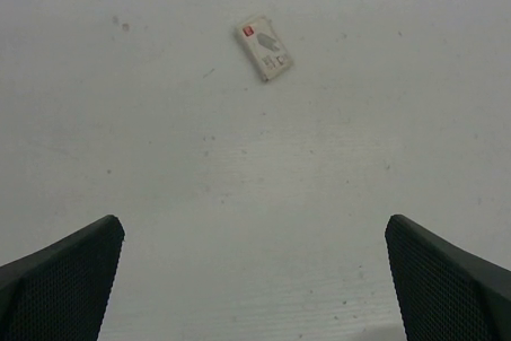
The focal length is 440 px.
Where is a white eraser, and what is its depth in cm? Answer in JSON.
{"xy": [264, 47], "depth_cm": 40.3}
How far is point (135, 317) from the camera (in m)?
0.373
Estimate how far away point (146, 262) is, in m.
0.380
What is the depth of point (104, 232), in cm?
13.8
